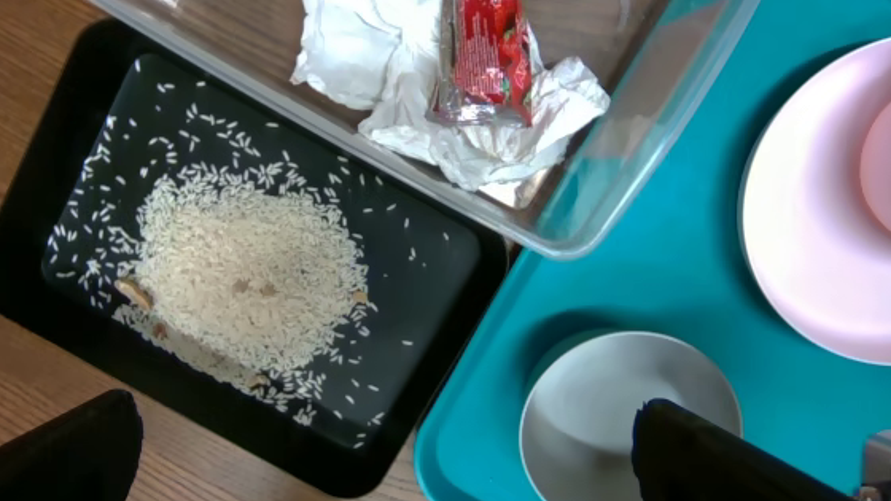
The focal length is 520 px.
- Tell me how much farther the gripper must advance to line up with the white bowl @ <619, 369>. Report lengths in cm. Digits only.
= 18.3
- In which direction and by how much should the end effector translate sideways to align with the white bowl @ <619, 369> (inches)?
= right by 5.7
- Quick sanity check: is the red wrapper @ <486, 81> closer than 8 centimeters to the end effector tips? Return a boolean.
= False
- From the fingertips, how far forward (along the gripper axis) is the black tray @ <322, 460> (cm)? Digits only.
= 16.4
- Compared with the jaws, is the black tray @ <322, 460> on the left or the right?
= left
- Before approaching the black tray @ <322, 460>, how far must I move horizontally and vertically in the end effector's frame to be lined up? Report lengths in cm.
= left by 4.4; down by 20.3
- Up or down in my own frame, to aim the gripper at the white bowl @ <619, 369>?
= down
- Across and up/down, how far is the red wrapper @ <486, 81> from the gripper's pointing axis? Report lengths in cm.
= right by 4.8; up by 2.8
